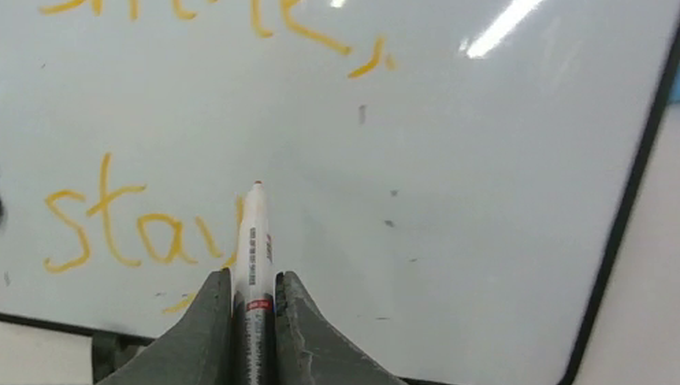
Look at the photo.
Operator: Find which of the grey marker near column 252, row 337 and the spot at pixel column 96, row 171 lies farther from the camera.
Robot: The spot at pixel column 96, row 171.
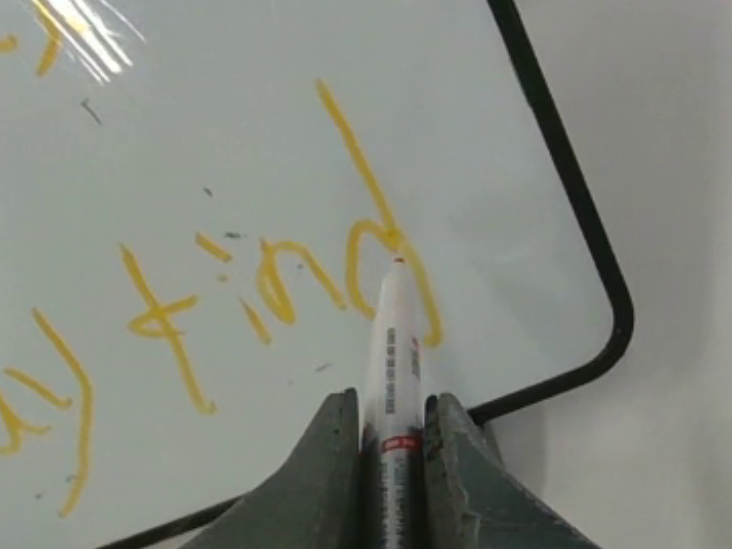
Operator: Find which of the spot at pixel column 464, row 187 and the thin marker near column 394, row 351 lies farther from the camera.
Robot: The spot at pixel column 464, row 187.
